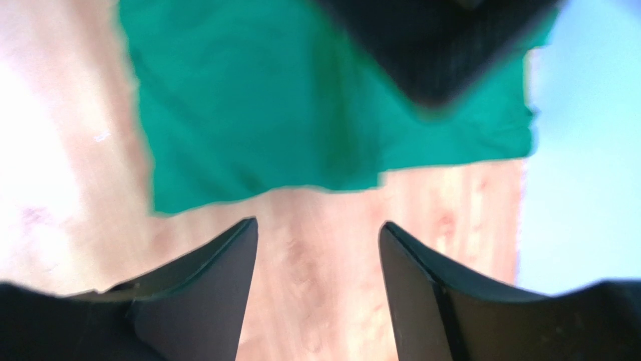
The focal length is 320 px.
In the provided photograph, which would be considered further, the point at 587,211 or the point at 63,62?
the point at 587,211

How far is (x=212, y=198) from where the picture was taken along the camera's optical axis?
0.770ft

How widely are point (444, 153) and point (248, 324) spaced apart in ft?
0.844

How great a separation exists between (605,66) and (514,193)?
17.2 cm

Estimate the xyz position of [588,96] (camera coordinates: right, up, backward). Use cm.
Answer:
(31.6, 9.7, -37.1)

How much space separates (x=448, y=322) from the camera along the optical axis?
67mm

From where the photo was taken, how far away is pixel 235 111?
0.217 m

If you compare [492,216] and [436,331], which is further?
[492,216]

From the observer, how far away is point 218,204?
244 millimetres

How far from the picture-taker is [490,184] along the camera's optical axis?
40.4 cm

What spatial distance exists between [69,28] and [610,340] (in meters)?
0.243

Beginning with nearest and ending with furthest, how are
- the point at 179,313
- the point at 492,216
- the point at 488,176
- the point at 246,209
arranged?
the point at 179,313 → the point at 246,209 → the point at 488,176 → the point at 492,216

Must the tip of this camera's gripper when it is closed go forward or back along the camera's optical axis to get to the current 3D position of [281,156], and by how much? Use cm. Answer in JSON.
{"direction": "forward", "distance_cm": 9.0}

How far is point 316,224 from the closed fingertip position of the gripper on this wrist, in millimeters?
146

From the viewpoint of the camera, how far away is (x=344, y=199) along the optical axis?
0.988 feet

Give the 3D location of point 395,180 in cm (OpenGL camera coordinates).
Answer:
(8.0, -0.1, -32.5)

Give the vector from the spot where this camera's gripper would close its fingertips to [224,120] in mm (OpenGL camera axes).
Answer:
(-61, 56, -67)

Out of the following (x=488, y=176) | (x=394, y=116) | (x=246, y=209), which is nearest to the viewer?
(x=246, y=209)

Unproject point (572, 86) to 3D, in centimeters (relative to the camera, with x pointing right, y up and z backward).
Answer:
(30.4, 11.0, -37.9)

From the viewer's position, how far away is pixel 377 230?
1.088 ft

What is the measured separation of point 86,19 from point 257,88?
102mm

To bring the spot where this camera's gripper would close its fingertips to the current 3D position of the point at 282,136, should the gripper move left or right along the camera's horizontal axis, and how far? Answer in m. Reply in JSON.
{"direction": "left", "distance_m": 0.024}

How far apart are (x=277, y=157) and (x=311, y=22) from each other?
0.319 ft

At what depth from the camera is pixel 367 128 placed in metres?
0.276

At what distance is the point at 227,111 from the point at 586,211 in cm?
45.2

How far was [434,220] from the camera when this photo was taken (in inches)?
14.61

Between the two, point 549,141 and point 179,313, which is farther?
point 549,141
